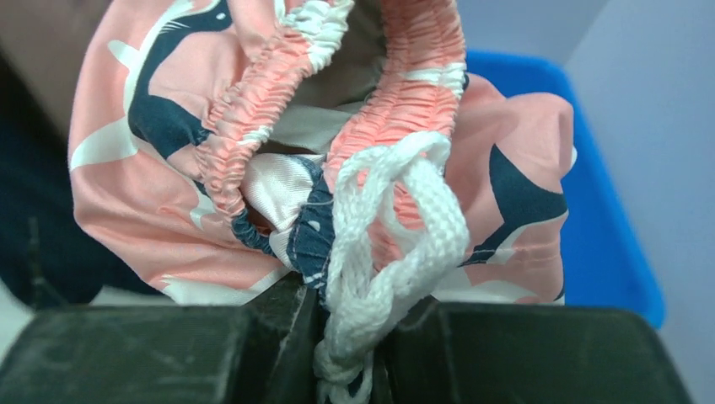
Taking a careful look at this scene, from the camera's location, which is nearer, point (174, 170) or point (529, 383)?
point (529, 383)

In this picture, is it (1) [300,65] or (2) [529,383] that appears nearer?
(2) [529,383]

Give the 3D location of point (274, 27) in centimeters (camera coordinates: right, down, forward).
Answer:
(-2.2, -4.7, 9.9)

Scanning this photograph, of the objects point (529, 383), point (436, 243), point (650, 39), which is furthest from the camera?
point (650, 39)

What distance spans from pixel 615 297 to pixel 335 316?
1.307ft

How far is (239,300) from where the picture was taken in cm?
11.5

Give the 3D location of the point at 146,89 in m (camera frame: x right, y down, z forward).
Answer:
(-0.059, -0.032, 0.103)

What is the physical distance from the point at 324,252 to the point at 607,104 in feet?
2.009

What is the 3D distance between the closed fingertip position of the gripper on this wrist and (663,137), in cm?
50.0

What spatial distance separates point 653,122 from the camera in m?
0.462

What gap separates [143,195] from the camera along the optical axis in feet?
0.366

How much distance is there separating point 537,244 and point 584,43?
2.079 feet

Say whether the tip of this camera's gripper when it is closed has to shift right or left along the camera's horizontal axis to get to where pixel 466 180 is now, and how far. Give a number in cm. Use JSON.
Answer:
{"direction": "right", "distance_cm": 4.1}

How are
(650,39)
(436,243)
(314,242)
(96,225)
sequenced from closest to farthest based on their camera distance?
1. (436,243)
2. (314,242)
3. (96,225)
4. (650,39)

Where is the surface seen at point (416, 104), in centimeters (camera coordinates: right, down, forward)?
(2.1, -3.2, 12.2)

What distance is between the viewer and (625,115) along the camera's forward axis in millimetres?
507

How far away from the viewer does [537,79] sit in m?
0.528

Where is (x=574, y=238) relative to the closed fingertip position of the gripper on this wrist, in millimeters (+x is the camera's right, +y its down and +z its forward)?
(264, 27, 280)

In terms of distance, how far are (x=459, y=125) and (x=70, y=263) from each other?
40.7 cm

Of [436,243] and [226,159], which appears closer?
[436,243]

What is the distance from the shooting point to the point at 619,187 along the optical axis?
0.511 meters

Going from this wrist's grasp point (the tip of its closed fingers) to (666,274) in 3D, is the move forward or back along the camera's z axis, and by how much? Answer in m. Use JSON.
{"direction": "forward", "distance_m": 0.288}

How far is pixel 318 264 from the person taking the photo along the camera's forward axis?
0.301 ft

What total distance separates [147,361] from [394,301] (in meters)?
0.049

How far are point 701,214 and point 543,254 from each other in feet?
1.416

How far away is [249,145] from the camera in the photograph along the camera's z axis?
9.7cm

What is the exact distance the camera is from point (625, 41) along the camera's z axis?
0.510 meters
